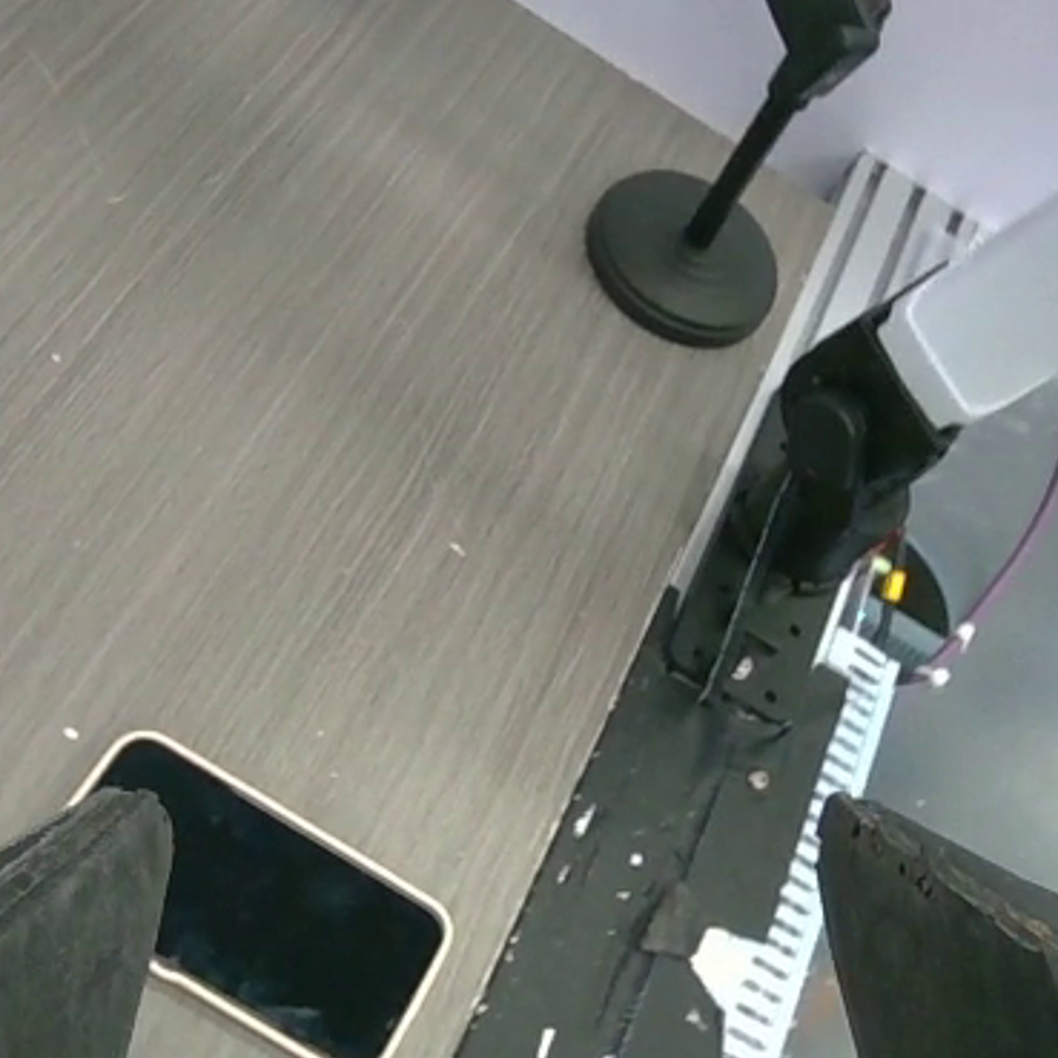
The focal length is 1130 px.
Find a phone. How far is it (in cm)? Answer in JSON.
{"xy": [288, 933], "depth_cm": 42.2}
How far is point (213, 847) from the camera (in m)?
0.425
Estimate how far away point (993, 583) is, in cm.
61.3
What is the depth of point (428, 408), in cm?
54.0
